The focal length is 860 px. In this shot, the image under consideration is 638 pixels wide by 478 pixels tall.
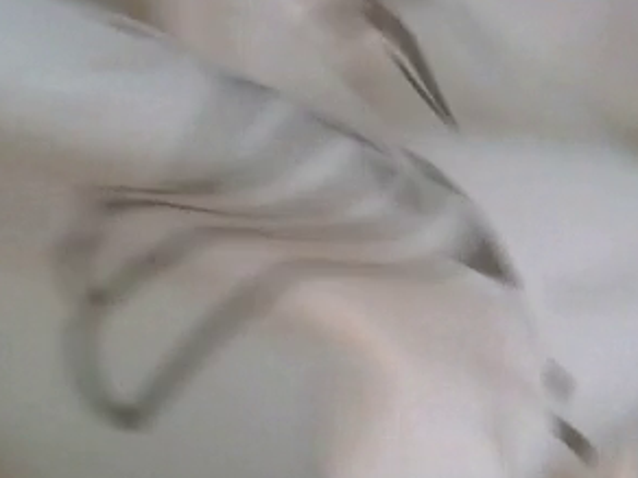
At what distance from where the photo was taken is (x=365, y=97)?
0.536 ft

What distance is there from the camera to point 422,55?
175 millimetres

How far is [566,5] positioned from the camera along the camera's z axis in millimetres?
209

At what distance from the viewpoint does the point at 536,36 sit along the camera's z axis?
0.656ft

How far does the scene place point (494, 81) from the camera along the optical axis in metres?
0.190

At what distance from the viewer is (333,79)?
15.7 cm

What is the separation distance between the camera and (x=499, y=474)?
0.412 ft
